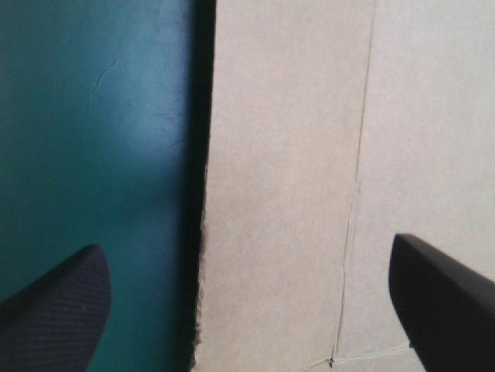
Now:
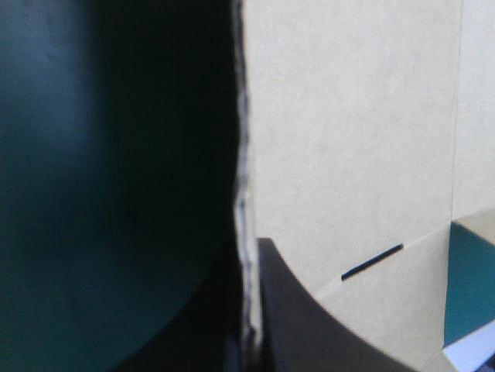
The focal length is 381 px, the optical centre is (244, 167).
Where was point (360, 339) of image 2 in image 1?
on the gripper
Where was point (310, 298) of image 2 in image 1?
on the gripper
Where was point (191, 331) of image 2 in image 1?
on the gripper
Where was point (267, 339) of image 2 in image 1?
on the gripper
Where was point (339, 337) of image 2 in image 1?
on the gripper
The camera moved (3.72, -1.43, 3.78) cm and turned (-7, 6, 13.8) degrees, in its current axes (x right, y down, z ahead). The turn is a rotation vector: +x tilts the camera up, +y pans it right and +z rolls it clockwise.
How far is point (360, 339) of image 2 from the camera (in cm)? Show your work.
Same point in image 1: it moves with the camera, so can't triangulate
Depth ≈ 6.7 cm
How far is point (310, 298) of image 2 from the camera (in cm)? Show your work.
Same point in image 1: it moves with the camera, so can't triangulate
Depth ≈ 8.2 cm
